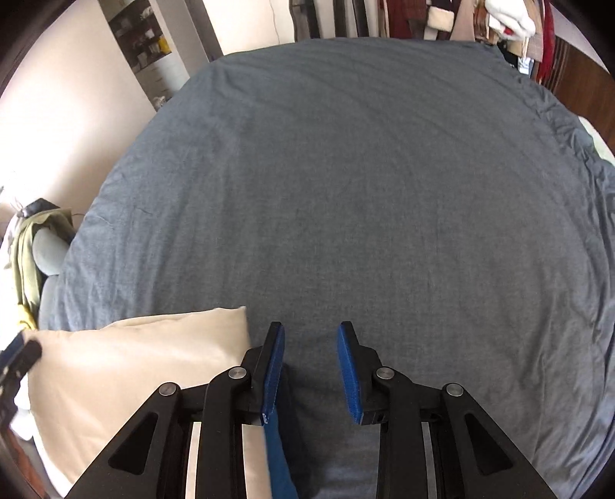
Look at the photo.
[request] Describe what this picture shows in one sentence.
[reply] A black gripper with blue-lined fingers reaches over a wide surface covered in dark grey fabric, with a beige cloth at the lower left and hanging clothes in the background.
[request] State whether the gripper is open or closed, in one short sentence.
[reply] The gripper is open.
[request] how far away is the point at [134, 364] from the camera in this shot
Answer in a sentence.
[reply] From the viewpoint of this photo, the point at [134, 364] is 13.9 cm away.
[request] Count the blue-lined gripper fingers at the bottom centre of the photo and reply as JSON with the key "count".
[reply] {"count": 2}
